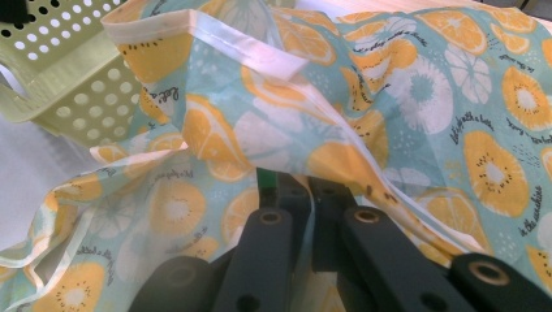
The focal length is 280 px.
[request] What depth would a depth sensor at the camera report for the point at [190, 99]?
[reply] Around 10.7 cm.
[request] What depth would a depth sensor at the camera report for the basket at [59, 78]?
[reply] Around 34.0 cm.
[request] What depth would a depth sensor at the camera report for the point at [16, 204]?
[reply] Around 25.9 cm.
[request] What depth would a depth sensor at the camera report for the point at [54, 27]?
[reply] Around 33.4 cm.
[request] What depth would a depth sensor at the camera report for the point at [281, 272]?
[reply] Around 5.3 cm.
